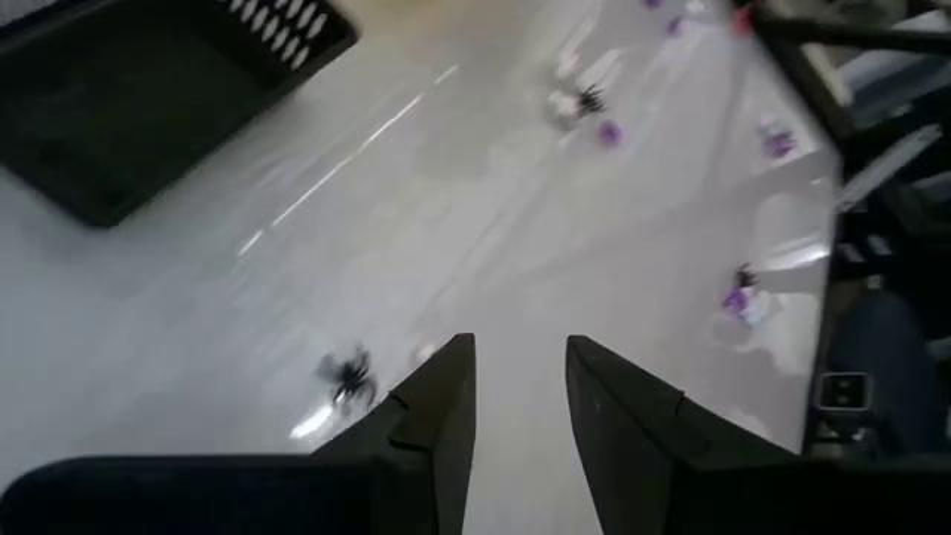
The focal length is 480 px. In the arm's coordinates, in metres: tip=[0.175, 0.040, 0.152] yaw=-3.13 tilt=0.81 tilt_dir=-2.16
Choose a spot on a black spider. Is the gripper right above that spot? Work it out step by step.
Black spider: pixel (351, 376)
Spot straight below the gripper: (339, 391)
Error right in the image ≈ 0.006 m
Error up in the image ≈ 0.008 m
Image right, in the arm's axes = (cos(yaw), sin(yaw)) = (cos(-3.13), sin(-3.13)) = (-1.000, -0.012)
Image up, in the arm's axes = (-sin(yaw), cos(yaw)) = (0.012, -1.000)
Move = error right × image right + error up × image up = 0.006 × (-1.000, -0.012) + 0.008 × (0.012, -1.000) = (-0.006, -0.008) m
Target = tip + move = (0.175, 0.040) + (-0.006, -0.008) = (0.169, 0.032) m
Distance to move = √((-0.006)² + (-0.008)²) = 0.010 m
Lined up (within 0.02 m)? 0.010 < 0.02, so yes
